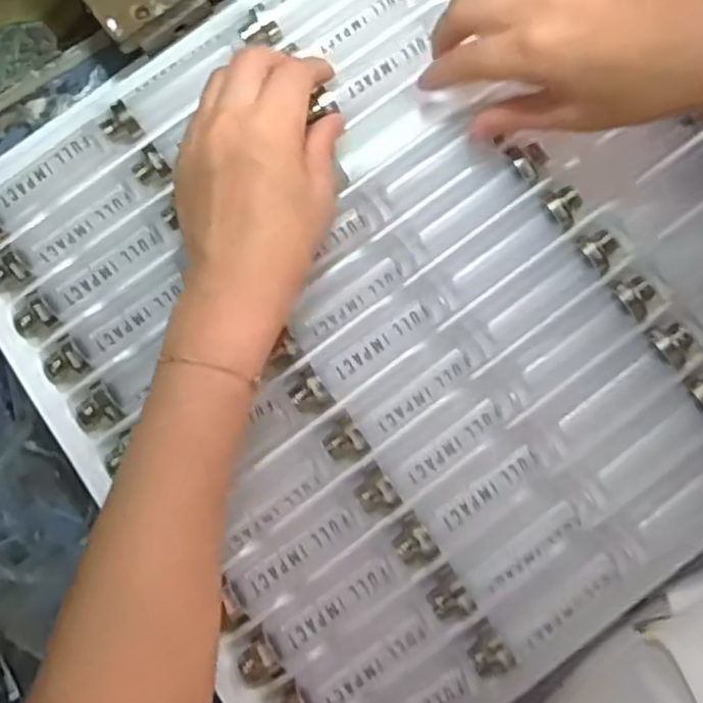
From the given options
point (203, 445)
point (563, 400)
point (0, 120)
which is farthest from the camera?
point (0, 120)

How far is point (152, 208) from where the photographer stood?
0.374 metres

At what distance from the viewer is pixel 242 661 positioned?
1.238 ft

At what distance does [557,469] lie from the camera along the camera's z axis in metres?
0.373

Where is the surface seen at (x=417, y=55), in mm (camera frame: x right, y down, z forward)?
(33, -149, 364)

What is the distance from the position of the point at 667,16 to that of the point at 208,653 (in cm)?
29.8

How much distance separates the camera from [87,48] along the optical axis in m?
0.408

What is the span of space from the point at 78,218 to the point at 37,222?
2.5 cm

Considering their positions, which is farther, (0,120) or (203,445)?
(0,120)

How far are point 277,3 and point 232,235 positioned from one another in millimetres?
139

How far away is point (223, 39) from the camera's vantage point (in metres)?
0.374

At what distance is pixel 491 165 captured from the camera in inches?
14.66

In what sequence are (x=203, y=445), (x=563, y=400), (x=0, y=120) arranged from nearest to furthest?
(x=203, y=445), (x=563, y=400), (x=0, y=120)

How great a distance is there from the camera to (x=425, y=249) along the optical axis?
0.370 m

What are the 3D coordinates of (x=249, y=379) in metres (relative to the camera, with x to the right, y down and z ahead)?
(-0.041, 0.008, 0.315)

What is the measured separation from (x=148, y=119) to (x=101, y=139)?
0.082 ft

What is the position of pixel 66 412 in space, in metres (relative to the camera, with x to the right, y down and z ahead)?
(-0.136, 0.025, 0.384)

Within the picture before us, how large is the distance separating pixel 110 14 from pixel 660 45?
10.01 inches

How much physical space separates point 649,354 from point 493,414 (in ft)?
0.267

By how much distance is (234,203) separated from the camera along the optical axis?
0.311 meters

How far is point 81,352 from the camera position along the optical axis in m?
0.374

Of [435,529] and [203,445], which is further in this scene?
[435,529]

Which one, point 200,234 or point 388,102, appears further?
point 388,102
